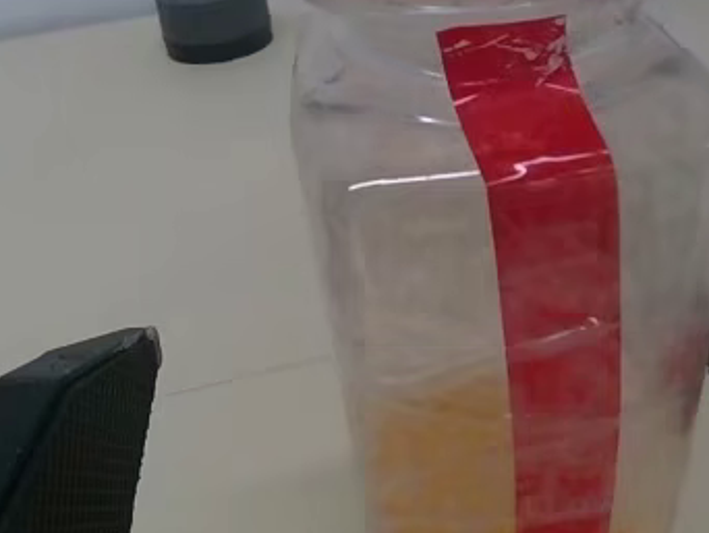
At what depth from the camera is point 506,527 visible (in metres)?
0.092

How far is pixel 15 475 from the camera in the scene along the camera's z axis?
0.064 m

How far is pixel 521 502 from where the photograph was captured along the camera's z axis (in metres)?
0.091

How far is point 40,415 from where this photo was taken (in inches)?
2.80

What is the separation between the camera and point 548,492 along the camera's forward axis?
0.297 feet

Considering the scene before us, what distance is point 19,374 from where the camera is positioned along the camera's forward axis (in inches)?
3.12

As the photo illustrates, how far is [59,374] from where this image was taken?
0.078 m

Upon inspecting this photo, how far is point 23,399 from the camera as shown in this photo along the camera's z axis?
0.241ft
